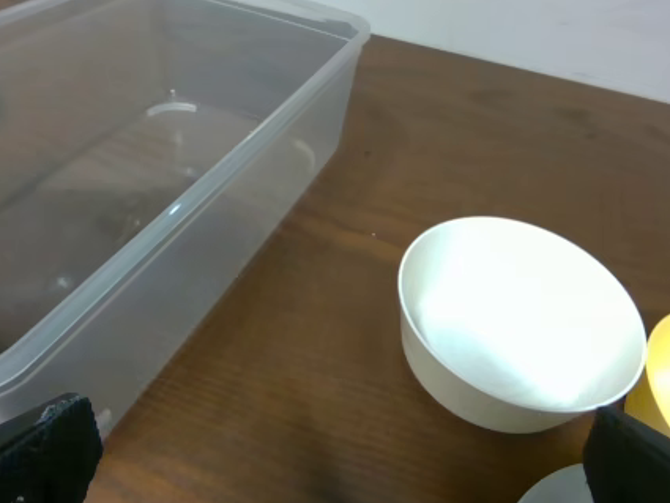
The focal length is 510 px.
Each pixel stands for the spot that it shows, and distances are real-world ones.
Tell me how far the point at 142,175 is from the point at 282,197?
0.352 ft

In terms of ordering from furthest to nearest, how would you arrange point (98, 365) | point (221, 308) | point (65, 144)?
1. point (65, 144)
2. point (221, 308)
3. point (98, 365)

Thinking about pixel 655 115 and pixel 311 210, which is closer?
pixel 311 210

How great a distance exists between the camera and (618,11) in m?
0.47

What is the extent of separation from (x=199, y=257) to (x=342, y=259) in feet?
0.36

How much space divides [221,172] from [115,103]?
206 mm

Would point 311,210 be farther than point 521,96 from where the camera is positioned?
No

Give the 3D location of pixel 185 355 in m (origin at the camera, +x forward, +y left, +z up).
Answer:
(0.258, 0.076, -0.053)

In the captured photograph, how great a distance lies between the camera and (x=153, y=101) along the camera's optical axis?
0.41 m

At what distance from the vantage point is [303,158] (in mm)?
326

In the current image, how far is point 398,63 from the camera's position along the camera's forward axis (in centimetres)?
52.3

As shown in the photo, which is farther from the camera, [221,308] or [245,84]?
[245,84]

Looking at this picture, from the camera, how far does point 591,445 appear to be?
92 millimetres

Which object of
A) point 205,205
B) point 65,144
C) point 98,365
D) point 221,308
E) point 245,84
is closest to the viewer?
point 98,365

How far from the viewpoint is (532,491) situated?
22.7 centimetres

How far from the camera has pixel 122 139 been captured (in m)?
0.38

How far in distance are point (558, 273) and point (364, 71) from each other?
0.31 meters

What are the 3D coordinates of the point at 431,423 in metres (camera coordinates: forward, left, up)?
(0.247, -0.047, -0.083)

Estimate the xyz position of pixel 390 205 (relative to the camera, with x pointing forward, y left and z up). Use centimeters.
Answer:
(36.1, -3.9, 3.2)

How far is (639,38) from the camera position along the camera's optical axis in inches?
19.11

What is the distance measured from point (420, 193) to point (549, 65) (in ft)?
0.89

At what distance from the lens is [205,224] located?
0.22 metres

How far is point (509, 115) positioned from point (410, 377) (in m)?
0.31
